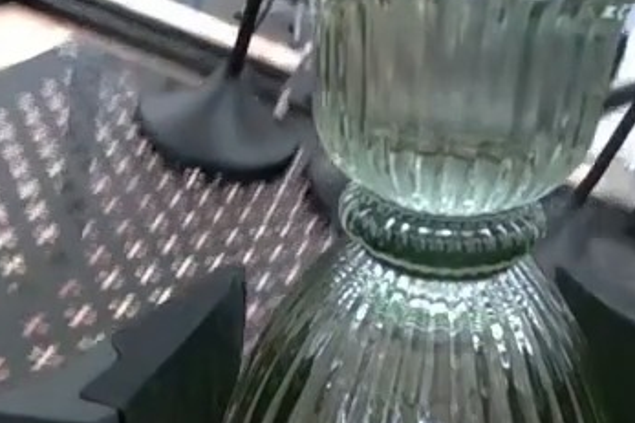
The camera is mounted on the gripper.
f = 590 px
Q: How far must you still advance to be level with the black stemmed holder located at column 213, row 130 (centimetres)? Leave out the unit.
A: 13.5
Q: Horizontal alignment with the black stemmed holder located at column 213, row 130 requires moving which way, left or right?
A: left
